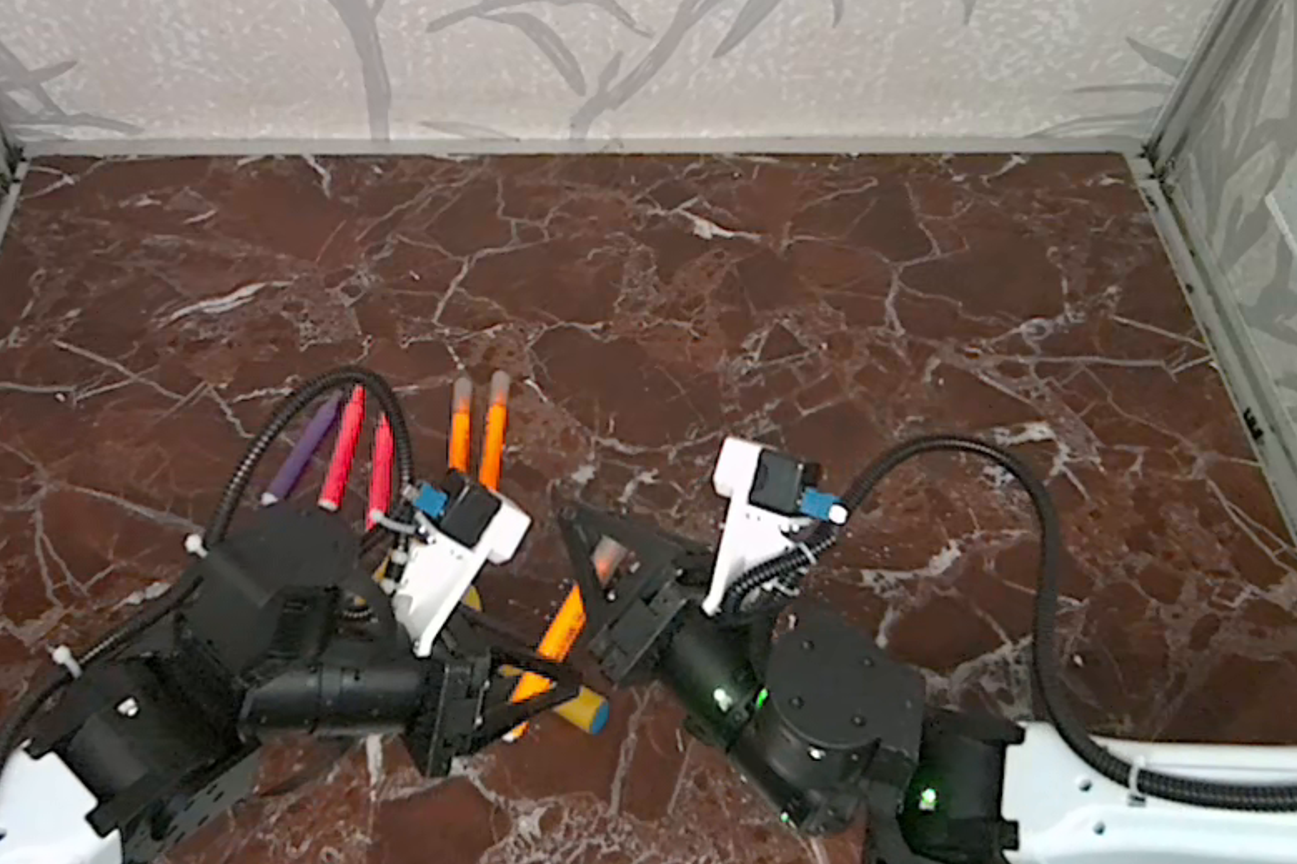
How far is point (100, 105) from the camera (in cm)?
124.5
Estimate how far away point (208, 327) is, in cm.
109.9
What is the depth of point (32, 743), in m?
0.55
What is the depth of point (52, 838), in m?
0.52
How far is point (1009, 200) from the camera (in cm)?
120.3
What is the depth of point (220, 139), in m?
1.27
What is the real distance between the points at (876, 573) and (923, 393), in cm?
18.2
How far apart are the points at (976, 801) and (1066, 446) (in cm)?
52.6
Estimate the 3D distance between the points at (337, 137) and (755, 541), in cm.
76.3
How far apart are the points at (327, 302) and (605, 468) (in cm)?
30.3
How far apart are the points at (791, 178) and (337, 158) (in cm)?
45.8
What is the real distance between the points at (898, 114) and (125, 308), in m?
0.78
